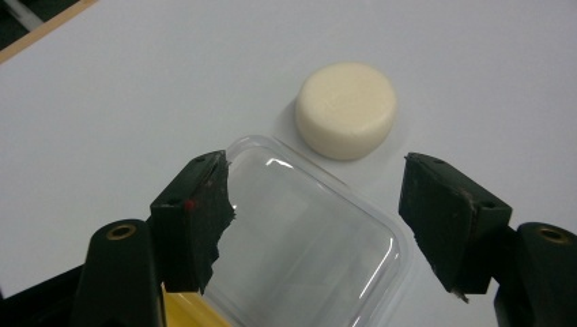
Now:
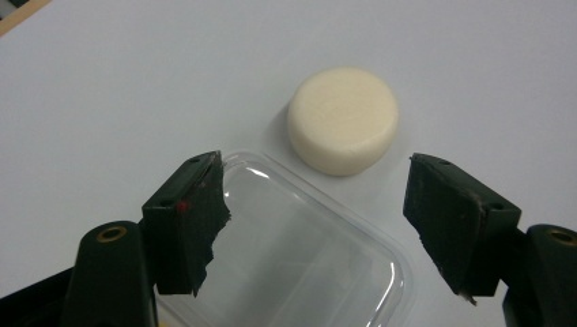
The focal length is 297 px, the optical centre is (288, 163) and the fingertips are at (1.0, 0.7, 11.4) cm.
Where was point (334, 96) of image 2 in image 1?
[338, 86]
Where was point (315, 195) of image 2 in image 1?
[320, 176]
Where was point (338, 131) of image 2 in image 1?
[341, 116]
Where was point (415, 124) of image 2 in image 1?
[414, 117]
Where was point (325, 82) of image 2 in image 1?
[331, 73]
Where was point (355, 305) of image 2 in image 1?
[355, 277]
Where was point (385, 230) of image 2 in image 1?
[386, 208]
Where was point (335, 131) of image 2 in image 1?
[338, 116]
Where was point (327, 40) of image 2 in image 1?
[334, 42]
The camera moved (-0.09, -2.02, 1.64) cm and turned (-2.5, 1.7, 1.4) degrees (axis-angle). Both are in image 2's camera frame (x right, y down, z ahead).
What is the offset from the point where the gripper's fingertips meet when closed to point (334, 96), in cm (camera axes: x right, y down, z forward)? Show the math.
Same point in image 1: (338, 86)
Lens distortion: small
Corrected for the turn = (338, 86) rotated by (2.5, -1.7, -1.4) degrees = (327, 71)
Disparity in y = 71 - 96 = -25 px
Pixels from centre = 71 - 163 = -92 px
Depth = (focal length · move down - pixels from centre · move ahead) / disparity = (297 · (-2.02) - (-92) · 1.64) / (-25) = (-599.94 - (-150.88)) / (-25) = -449.06 / (-25) = 18.0 cm
Right of the camera = (x - centre x) · depth / focal length = (334 - 288) · 18.0 / 297 = 2.8 cm
Down from the camera = (y - centre y) · depth / focal length = (96 - 163) · 18.0 / 297 = -4.1 cm
From the fingertips = (right, down, depth) - fingertips = (2.8, -4.1, 18.0) - (1.0, 0.7, 11.4) = (1.8, -4.8, 6.6) cm
Between the fingers? no
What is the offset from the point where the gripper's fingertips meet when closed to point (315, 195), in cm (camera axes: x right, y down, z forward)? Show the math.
Same point in image 1: (320, 176)
Lens distortion: small
Corrected for the turn = (320, 176) rotated by (2.5, -1.7, -1.4) degrees = (311, 162)
Disparity in y = 162 - 195 = -33 px
Pixels from centre = 162 - 163 = -1 px
Depth = (focal length · move down - pixels from centre · move ahead) / disparity = (297 · (-2.02) - (-1) · 1.64) / (-33) = (-599.94 - (-1.64)) / (-33) = -598.3 / (-33) = 18.1 cm
Right of the camera = (x - centre x) · depth / focal length = (315 - 288) · 18.1 / 297 = 1.6 cm
Down from the camera = (y - centre y) · depth / focal length = (195 - 163) · 18.1 / 297 = 2.0 cm
From the fingertips = (right, down, depth) - fingertips = (1.6, 2.0, 18.1) - (1.0, 0.7, 11.4) = (0.6, 1.3, 6.7) cm
Between the fingers? no
